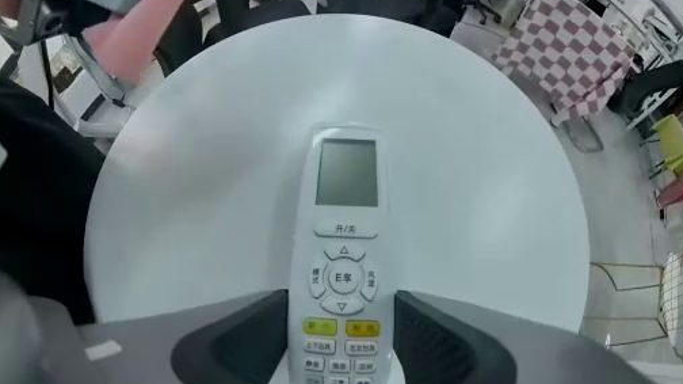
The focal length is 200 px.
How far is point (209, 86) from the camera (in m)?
0.181
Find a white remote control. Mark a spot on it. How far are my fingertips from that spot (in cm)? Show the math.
Where the fingertips would meet: at (332, 287), depth: about 10.7 cm
White remote control: at (340, 284), depth: about 8.9 cm
Forward = object depth - fingertip depth = 8.9 - 10.7 = -1.8 cm
Right of the fingertips: about 0.5 cm
Down from the fingertips: about -1.0 cm
Distance = sqrt(forward^2 + right^2 + down^2) = sqrt((-1.8)^2 + 0.5^2 + (-1.0)^2) = 2.1 cm
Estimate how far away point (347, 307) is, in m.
0.085
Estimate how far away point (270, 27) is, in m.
0.225
